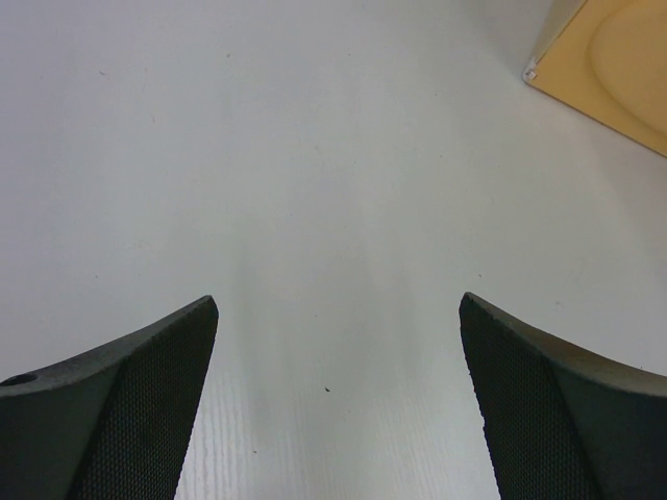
> Let me know how far beyond the spot at [51, 467] the spot at [466, 346] sits along the viewing direction. Round it. Reply in plain English.
The spot at [466, 346] is farther by 3 inches.
> Where along the depth axis is the spot at [398, 232], counting from the camera? Round it. Reply in plain English.
Its depth is about 16 inches.
> From this vantage point, how far off is the spot at [360, 110]? Round it. Reply in plain English.
Close to 18 inches.
> If you measured from the camera, would the spot at [617, 422] or the spot at [269, 405] be closer? Reply in plain English.
The spot at [617, 422].
> Is the separation between the spot at [48, 425] and the camera under 5 inches?
Yes.
> If you measured straight from the spot at [398, 232] to the spot at [269, 405] with a ruler, what would you get? Round it. Reply in plain English.
Around 8 inches, point to point.
> How long would a straight line from the spot at [360, 110] to the spot at [466, 346] be? Round it. Reply in plain English.
approx 14 inches
